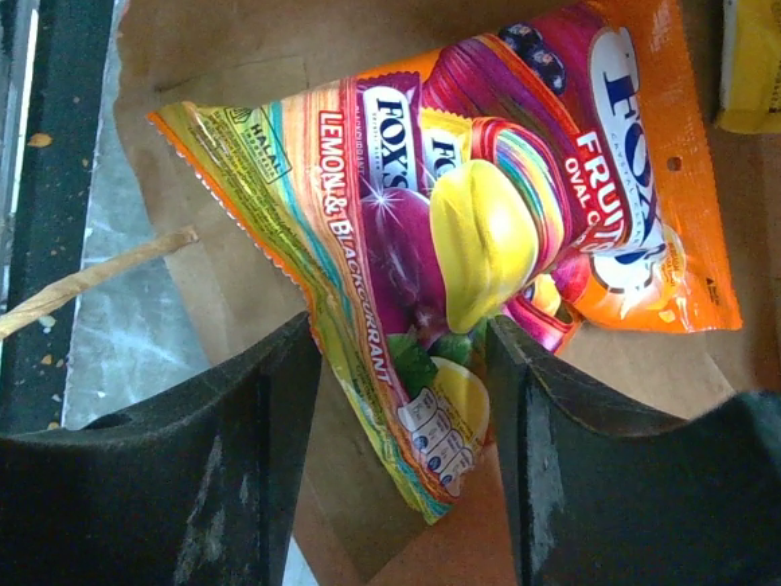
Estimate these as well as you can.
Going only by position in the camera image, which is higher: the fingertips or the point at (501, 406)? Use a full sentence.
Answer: The fingertips are higher in the camera image.
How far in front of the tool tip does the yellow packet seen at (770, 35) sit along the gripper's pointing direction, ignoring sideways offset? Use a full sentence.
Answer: Counting only the direction the gripper points, the yellow packet seen at (770, 35) is ahead of the jaw tips by 4.6 in.
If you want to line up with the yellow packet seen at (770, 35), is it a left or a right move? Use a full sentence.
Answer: To line up with the yellow packet seen at (770, 35), the gripper must shift right.
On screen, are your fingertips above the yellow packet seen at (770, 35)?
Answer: No.
